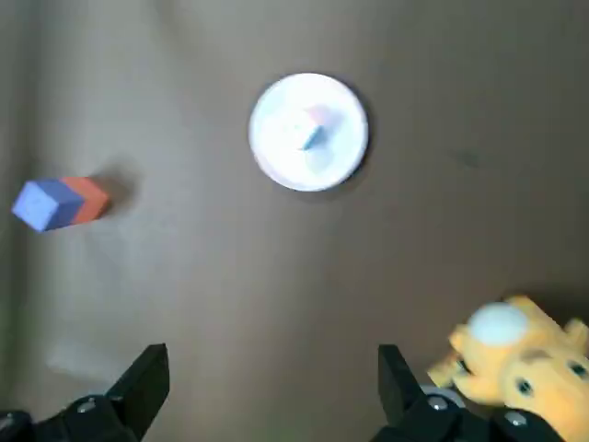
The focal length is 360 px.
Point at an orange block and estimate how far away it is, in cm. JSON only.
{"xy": [95, 197], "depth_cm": 63.1}
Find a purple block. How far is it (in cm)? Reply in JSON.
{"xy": [46, 204], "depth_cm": 54.9}
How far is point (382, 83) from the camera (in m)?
0.563
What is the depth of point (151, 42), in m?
0.604
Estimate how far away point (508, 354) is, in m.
0.467
